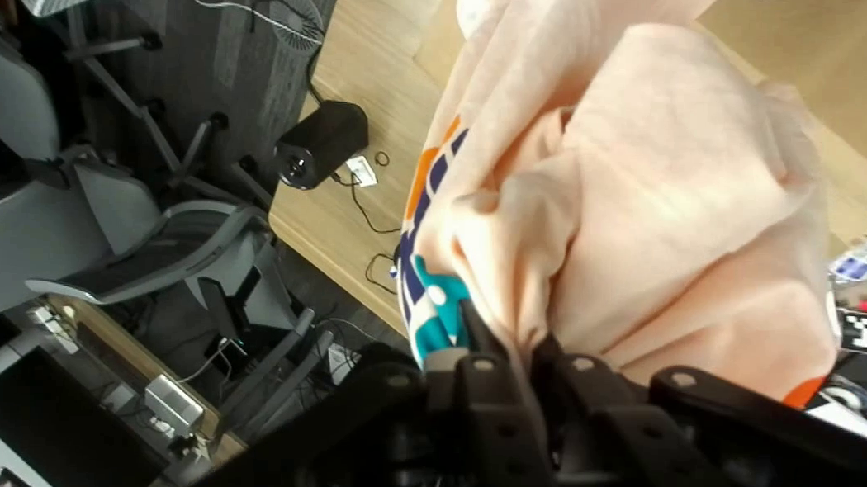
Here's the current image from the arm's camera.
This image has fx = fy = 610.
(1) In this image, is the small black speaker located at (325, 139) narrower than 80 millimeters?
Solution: no
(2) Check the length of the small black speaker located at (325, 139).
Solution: 199 millimeters
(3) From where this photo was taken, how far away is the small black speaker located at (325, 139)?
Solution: 1083 millimeters
